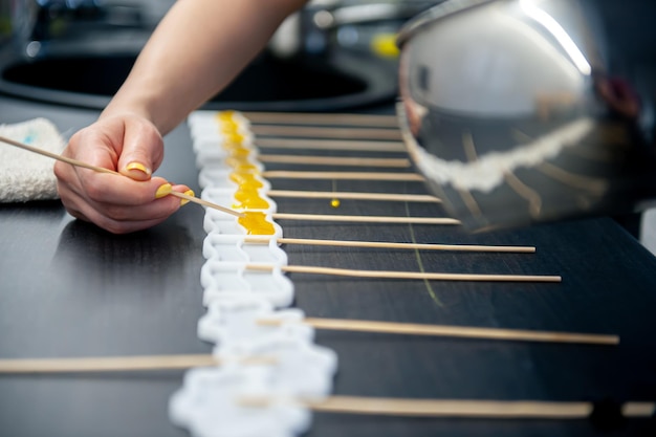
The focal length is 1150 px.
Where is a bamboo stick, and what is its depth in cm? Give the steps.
Pixel: (398, 272)
Opposite edges: (244, 266), (559, 279)
Size in pixels = √((559 - 244)² + (279 - 266)²) = 315 px
True size ≈ 19.1 cm
Distance = focal length × true size / size in pixels = 1150 × 19.1 / 315 = 69.7 cm
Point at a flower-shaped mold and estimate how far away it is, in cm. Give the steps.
Pixel: (287, 364)
Opposite edges: (218, 344), (332, 377)
Size in pixels = √((332 - 218)² + (377 - 344)²) = 119 px
True size ≈ 6.1 cm
Distance = focal length × true size / size in pixels = 1150 × 6.1 / 119 = 58.9 cm
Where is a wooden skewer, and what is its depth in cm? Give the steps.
Pixel: (453, 330)
Opposite edges: (261, 321), (616, 340)
Size in pixels = √((616 - 261)² + (340 - 321)²) = 356 px
True size ≈ 19.7 cm
Distance = focal length × true size / size in pixels = 1150 × 19.7 / 356 = 63.6 cm
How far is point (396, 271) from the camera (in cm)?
70.6
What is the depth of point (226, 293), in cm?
65.4
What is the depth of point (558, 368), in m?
0.614
